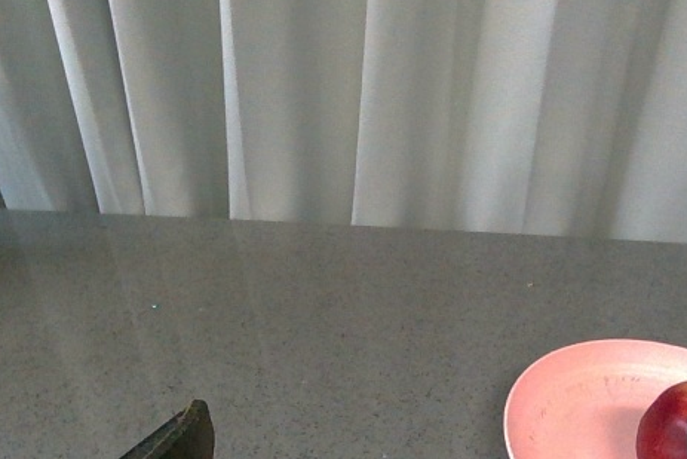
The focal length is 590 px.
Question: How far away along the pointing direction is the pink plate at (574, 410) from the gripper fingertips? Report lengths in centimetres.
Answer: 27.1 cm

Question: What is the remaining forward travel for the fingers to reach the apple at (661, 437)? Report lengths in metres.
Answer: 0.193 m

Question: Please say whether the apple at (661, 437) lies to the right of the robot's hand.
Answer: yes

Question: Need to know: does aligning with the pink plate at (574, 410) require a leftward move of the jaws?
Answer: no

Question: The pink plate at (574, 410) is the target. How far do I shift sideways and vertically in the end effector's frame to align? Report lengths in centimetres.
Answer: right: 13.2 cm, then down: 22.8 cm

